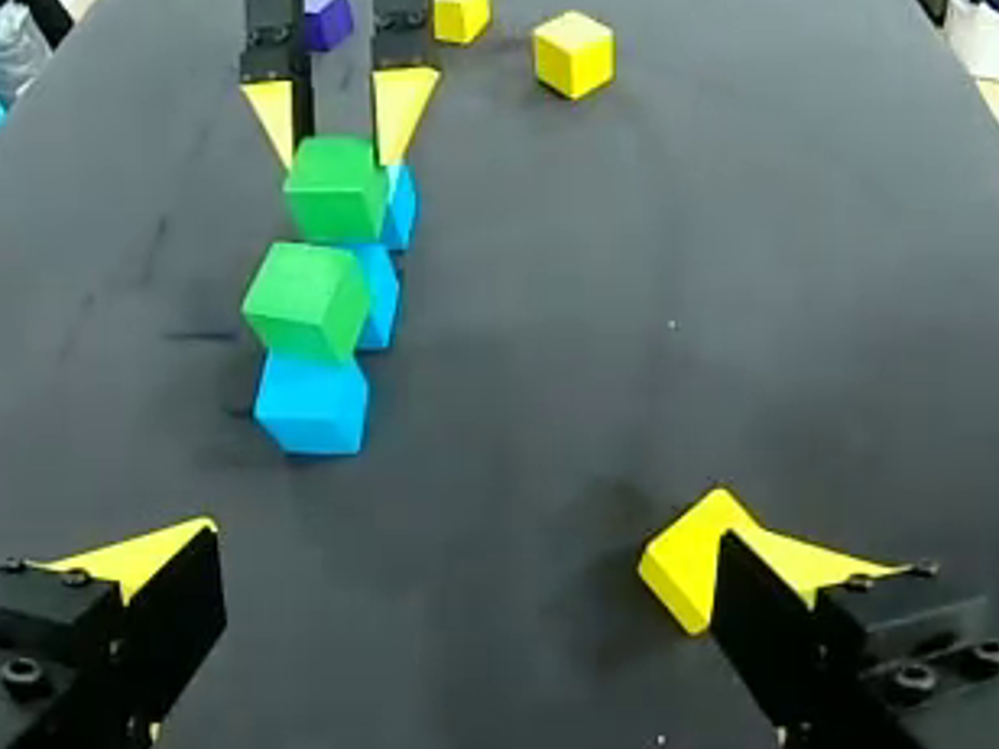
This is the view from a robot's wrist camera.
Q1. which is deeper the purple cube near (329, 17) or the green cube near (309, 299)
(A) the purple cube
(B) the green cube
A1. (A) the purple cube

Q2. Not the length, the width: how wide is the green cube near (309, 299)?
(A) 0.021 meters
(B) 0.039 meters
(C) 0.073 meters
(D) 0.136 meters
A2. (B) 0.039 meters

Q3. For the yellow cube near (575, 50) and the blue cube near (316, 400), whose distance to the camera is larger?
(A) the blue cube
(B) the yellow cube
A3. (B) the yellow cube

